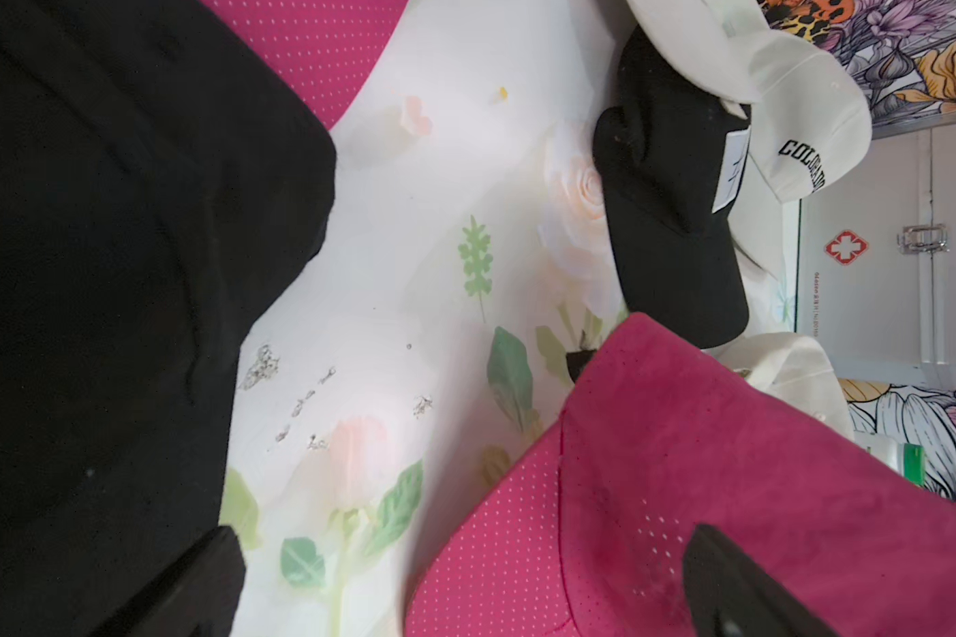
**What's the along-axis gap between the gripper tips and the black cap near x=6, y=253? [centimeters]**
The black cap near x=6, y=253: 4.0 cm.

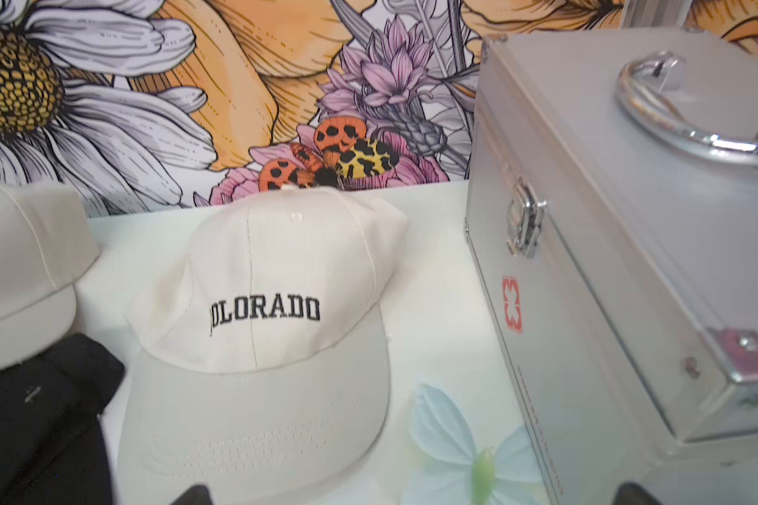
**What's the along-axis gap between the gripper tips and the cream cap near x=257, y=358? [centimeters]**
The cream cap near x=257, y=358: 15.6 cm.

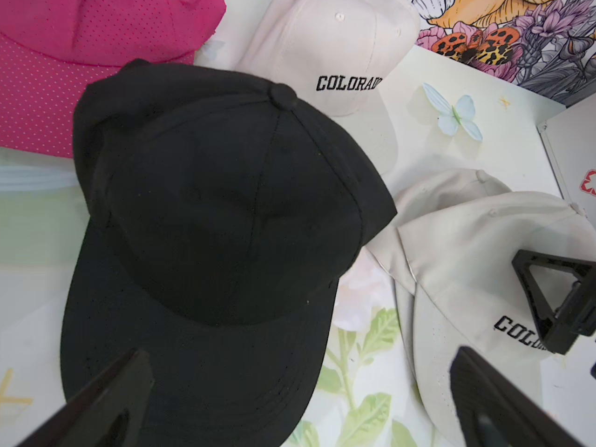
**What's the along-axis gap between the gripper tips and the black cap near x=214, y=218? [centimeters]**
The black cap near x=214, y=218: 6.7 cm.

